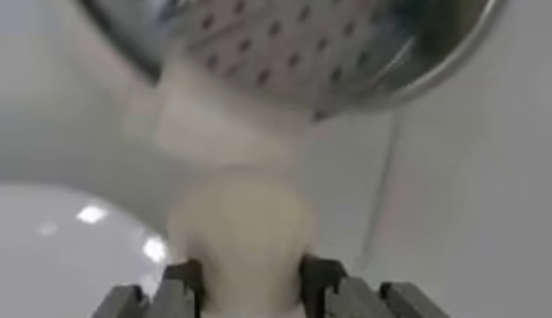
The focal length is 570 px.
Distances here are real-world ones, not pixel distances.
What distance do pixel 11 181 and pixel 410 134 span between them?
0.375 meters

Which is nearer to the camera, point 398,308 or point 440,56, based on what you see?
point 398,308

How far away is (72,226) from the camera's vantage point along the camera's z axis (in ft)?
1.418

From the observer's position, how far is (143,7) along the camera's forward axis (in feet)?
1.074

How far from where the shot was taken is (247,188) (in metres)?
0.237

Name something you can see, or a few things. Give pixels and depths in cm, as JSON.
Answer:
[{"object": "held bun", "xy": [243, 228], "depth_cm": 22.9}]

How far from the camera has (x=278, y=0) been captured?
369 mm

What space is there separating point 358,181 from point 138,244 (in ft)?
0.734

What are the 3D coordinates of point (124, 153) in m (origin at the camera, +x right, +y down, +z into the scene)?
(-0.126, -0.004, 0.464)

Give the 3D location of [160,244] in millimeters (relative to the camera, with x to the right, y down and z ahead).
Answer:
(-92, 67, 451)

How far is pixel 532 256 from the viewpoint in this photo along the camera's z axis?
63.0cm

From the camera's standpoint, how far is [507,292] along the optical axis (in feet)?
2.039

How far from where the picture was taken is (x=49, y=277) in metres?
0.432

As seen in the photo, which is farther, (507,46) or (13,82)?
(507,46)

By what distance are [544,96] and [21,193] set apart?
526mm

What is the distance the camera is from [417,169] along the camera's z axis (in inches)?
23.10

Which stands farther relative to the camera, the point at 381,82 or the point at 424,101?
the point at 424,101

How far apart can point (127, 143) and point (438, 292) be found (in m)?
0.343
